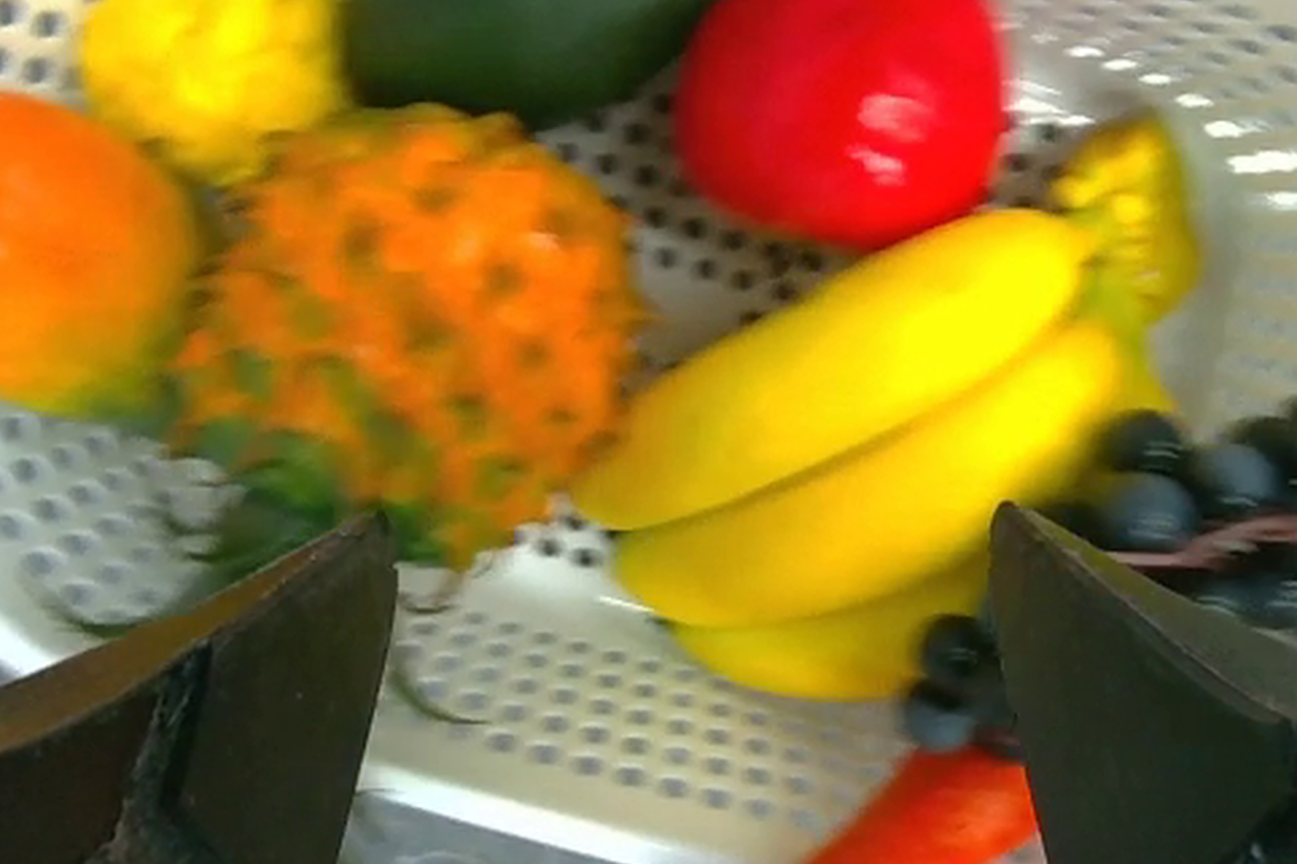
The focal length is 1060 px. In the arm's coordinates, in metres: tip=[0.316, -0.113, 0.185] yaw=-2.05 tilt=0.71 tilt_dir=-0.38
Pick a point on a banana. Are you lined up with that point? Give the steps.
Banana: at (905, 332)
Spot straight below the gripper: (728, 414)
Error right in the image ~ 0.039 m
Error up in the image ~ 0.020 m
Image right, in the arm's axes = (cos(yaw), sin(yaw)) = (cos(-2.05), sin(-2.05)) = (-0.461, -0.887)
Image up, in the arm's axes = (-sin(yaw), cos(yaw)) = (0.887, -0.461)
Move = error right * image right + error up * image up = 0.039 * (-0.461, -0.887) + 0.020 * (0.887, -0.461) = (0.000, -0.044) m
Goal = tip + move = (0.316, -0.113) + (0.000, -0.044) = (0.316, -0.157) m
Distance to move = sqrt(0.000**2 + (-0.044)**2) = 0.044 m
Lined up (within 0.02 m)? 0.044 >= 0.02, so no
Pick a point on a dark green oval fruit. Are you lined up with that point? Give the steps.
Dark green oval fruit: at (534, 4)
Spot straight below the gripper: (728, 414)
Error right in the image ~ -0.047 m
Error up in the image ~ 0.095 m
Image right, in the arm's axes = (cos(yaw), sin(yaw)) = (cos(-2.05), sin(-2.05)) = (-0.461, -0.887)
Image up, in the arm's axes = (-sin(yaw), cos(yaw)) = (0.887, -0.461)
Move = error right * image right + error up * image up = -0.047 * (-0.461, -0.887) + 0.095 * (0.887, -0.461) = (0.106, -0.002) m
Goal = tip + move = (0.316, -0.113) + (0.106, -0.002) = (0.422, -0.115) m
Distance to move = sqrt(0.106**2 + (-0.002)**2) = 0.106 m
Lined up (within 0.02 m)? 0.106 >= 0.02, so no
